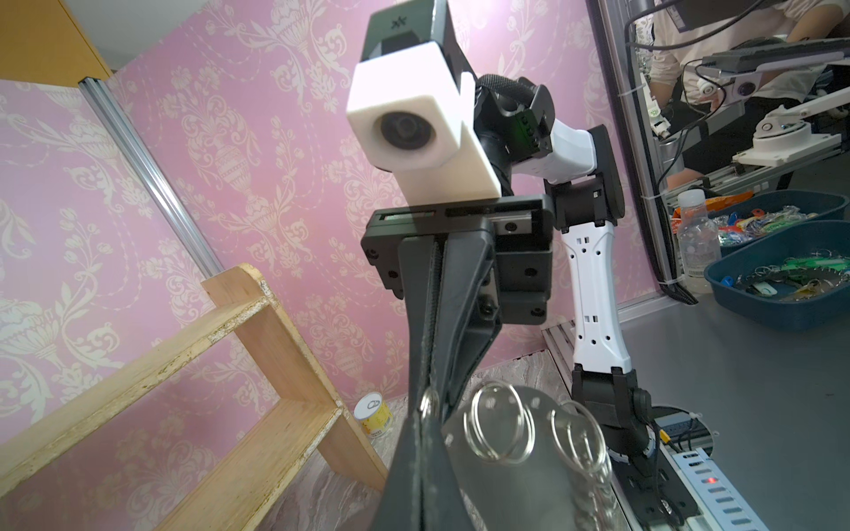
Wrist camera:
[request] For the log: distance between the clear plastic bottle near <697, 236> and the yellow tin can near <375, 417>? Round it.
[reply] 79 centimeters.
